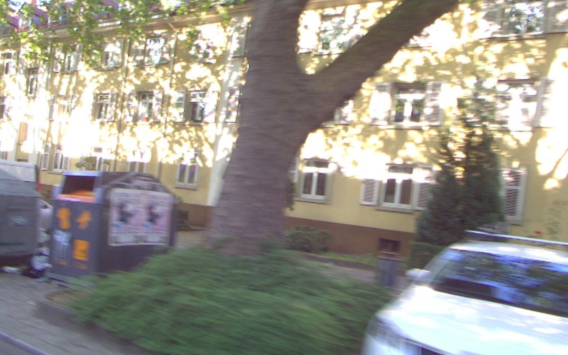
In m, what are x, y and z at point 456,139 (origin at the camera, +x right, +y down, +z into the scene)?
(5.93, -1.24, 16.48)

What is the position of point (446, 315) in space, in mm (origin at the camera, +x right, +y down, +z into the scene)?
(1287, 1053, 3664)

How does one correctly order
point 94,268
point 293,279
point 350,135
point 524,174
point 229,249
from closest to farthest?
point 293,279, point 229,249, point 94,268, point 524,174, point 350,135

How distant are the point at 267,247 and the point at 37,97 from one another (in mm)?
28031

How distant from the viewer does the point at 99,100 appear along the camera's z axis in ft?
87.4

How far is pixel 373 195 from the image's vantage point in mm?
17646

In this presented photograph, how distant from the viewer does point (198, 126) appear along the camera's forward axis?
22292 millimetres

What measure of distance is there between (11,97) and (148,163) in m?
13.7

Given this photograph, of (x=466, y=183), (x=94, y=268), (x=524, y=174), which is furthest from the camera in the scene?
(x=524, y=174)

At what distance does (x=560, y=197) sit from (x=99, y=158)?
72.5 ft

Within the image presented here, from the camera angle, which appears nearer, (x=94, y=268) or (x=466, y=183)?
(x=94, y=268)

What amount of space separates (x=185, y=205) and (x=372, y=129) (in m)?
9.48

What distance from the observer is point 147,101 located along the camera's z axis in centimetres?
2450

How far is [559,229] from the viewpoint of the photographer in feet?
42.5

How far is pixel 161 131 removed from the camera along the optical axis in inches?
924

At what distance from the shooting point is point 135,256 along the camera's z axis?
7098mm

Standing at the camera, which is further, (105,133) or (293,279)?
(105,133)

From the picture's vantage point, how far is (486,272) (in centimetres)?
513

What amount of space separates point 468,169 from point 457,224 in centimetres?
166

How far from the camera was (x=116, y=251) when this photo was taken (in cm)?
682

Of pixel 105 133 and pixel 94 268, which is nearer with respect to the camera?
pixel 94 268

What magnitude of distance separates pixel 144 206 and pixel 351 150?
39.8 feet

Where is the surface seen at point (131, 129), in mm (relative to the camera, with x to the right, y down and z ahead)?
(-8080, -2408, 24571)
